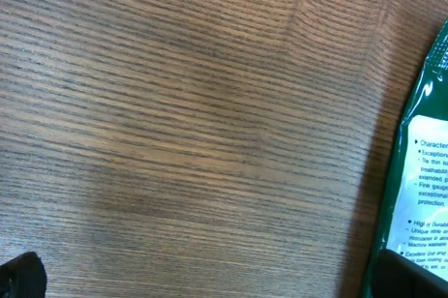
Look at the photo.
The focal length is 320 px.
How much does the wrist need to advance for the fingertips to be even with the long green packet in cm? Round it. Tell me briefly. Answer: 4 centimeters forward.
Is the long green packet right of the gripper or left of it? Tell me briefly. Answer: For the long green packet, it's right.
